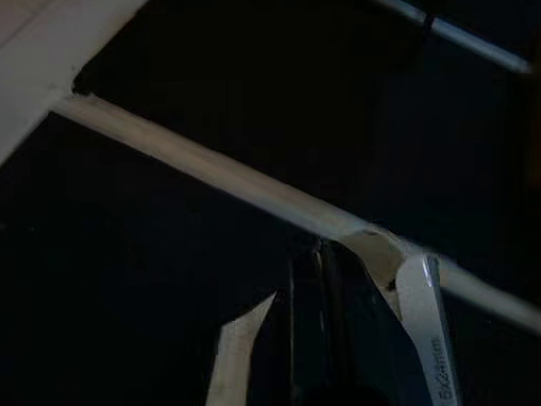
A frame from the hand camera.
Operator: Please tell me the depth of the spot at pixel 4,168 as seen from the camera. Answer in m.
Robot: From the viewpoint of this photo, the spot at pixel 4,168 is 0.734 m away.
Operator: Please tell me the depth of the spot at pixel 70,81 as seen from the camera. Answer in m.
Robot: From the viewpoint of this photo, the spot at pixel 70,81 is 0.834 m away.
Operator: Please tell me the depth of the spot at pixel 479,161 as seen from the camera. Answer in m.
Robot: From the viewpoint of this photo, the spot at pixel 479,161 is 0.850 m away.
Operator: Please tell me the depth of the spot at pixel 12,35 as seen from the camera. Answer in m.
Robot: From the viewpoint of this photo, the spot at pixel 12,35 is 0.872 m away.
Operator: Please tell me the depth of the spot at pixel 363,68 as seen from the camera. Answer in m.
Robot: From the viewpoint of this photo, the spot at pixel 363,68 is 0.909 m away.
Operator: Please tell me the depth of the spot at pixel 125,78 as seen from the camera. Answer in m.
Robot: From the viewpoint of this photo, the spot at pixel 125,78 is 0.840 m away.
